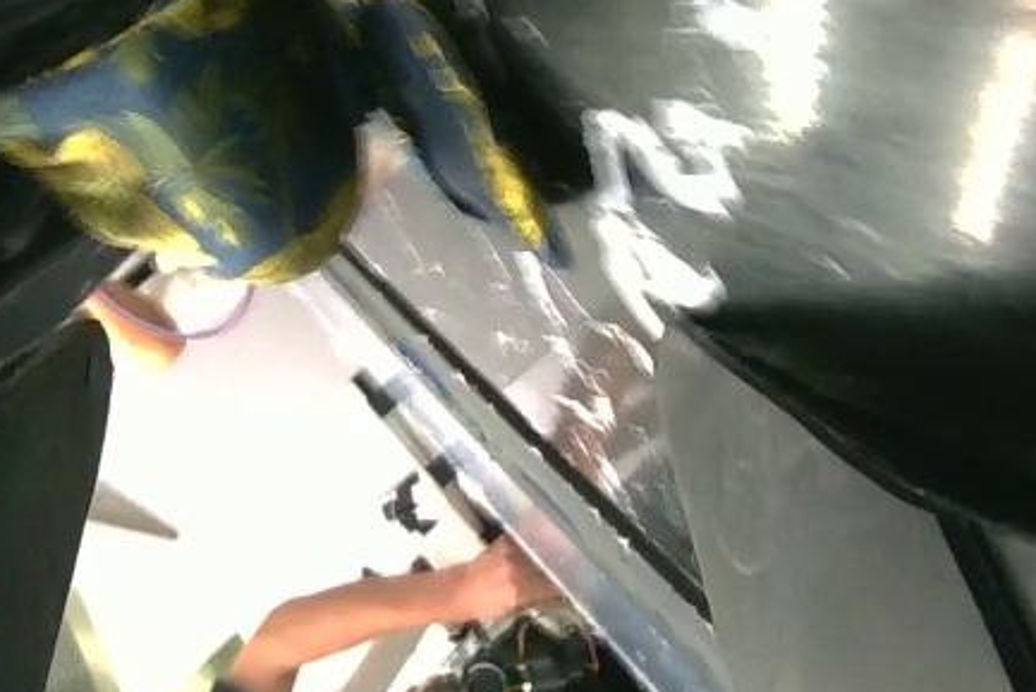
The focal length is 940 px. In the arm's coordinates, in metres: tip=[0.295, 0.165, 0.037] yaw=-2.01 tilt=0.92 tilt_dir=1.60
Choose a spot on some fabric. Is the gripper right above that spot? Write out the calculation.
Fabric: at (192, 137)
Spot straight below the gripper: (554, 193)
Error right in the picture ≈ -0.040 m
Error up in the picture ≈ 0.013 m
Picture right, in the arm's axes = (cos(yaw), sin(yaw)) = (cos(-2.01), sin(-2.01)) = (-0.425, -0.905)
Picture up, in the arm's axes = (-sin(yaw), cos(yaw)) = (0.905, -0.425)
Move = error right · picture right + error up · picture up = -0.040 · (-0.425, -0.905) + 0.013 · (0.905, -0.425) = (0.029, 0.031) m
Goal = tip + move = (0.295, 0.165) + (0.029, 0.031) = (0.324, 0.196) m
Length of the move = √(0.029² + 0.031²) = 0.042 m
Lined up (within 0.02 m)? 0.042 ≥ 0.02, so no
